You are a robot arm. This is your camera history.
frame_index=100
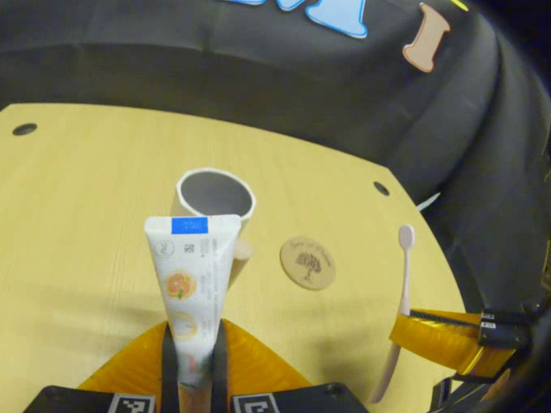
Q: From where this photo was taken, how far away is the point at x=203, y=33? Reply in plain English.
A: The image puts the point at x=203, y=33 at a depth of 0.429 m.
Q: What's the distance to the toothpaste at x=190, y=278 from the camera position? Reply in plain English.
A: Along the camera's viewing axis, the toothpaste at x=190, y=278 is 0.085 m out.
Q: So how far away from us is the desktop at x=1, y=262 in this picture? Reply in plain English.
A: Seen from the camera, the desktop at x=1, y=262 lies at a depth of 0.159 m.
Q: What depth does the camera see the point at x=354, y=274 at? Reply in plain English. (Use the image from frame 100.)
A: From the look of it, the point at x=354, y=274 is 0.397 m from the camera.
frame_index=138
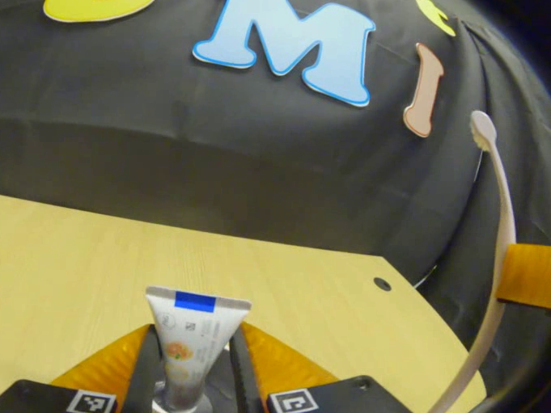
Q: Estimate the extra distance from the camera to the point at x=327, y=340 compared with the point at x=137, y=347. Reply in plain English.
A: Along the optical axis, the point at x=327, y=340 is offset behind the point at x=137, y=347 by 0.241 m.
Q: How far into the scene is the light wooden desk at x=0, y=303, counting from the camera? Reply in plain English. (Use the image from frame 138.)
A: The distance between the lens and the light wooden desk at x=0, y=303 is 0.138 m.
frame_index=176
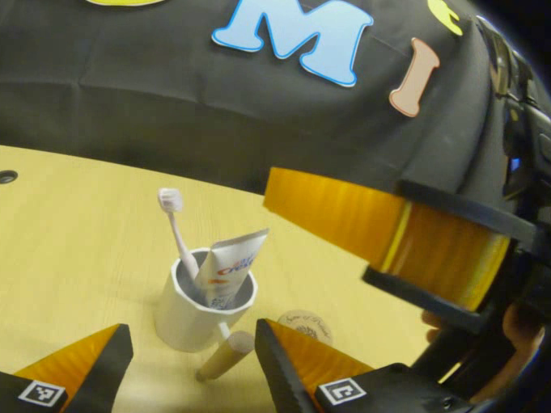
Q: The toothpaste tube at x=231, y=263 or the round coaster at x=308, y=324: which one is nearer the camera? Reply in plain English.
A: When the toothpaste tube at x=231, y=263 and the round coaster at x=308, y=324 are compared by distance to the camera, the closer is the toothpaste tube.
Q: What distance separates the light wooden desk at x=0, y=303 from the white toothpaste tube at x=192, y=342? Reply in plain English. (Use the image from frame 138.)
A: Measured in 3D, the distance from the light wooden desk at x=0, y=303 to the white toothpaste tube at x=192, y=342 is 0.260 m.
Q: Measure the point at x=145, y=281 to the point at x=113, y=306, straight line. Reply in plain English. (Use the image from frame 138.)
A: The straight-line distance between the point at x=145, y=281 and the point at x=113, y=306 is 0.069 m.
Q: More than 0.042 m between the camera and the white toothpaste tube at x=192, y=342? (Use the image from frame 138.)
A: yes
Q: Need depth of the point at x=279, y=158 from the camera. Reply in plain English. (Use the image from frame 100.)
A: The image puts the point at x=279, y=158 at a depth of 0.566 m.
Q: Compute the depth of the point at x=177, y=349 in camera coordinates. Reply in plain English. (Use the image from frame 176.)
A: From the look of it, the point at x=177, y=349 is 0.228 m from the camera.
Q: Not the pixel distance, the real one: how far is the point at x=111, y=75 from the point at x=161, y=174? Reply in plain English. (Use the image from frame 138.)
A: A straight line from the point at x=111, y=75 to the point at x=161, y=174 would be 0.234 m long.
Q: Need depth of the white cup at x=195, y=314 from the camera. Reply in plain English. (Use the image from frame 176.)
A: The camera depth at the white cup at x=195, y=314 is 0.193 m.
